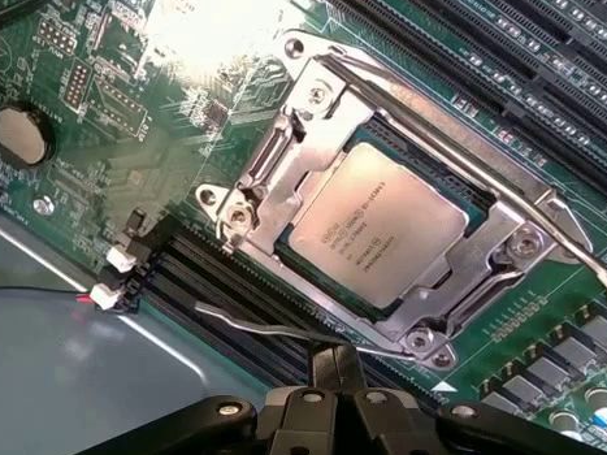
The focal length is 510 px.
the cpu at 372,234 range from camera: 14.7 cm.
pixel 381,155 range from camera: 13.6 cm.
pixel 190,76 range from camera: 14.9 cm.
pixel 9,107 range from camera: 16.5 cm.
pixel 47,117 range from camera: 16.9 cm.
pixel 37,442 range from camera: 14.9 cm.
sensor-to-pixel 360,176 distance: 14.0 cm.
